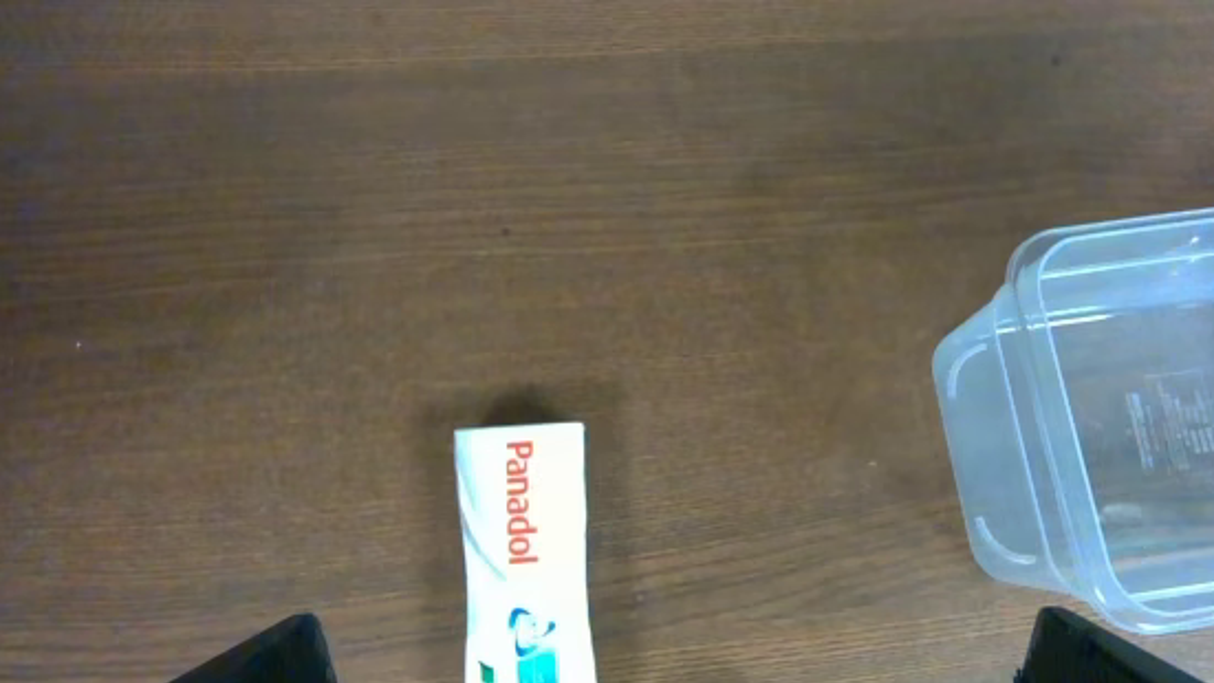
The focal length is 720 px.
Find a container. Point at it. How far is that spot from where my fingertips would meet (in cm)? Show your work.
Where the fingertips would meet: pixel (677, 651), depth ≈ 9.5 cm
Container: pixel (1160, 377), depth ≈ 33.7 cm
Ahead = object depth - fingertip depth = 33.7 - 9.5 = 24.2 cm
Right of the fingertips ≈ 22.7 cm
Down from the fingertips ≈ -4.4 cm
Total distance = sqrt(ahead^2 + right^2 + down^2) = sqrt(24.2^2 + 22.7^2 + (-4.4)^2) = 33.5 cm
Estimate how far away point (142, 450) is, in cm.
29.8
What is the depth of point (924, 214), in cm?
34.9
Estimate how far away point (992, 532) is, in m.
0.29
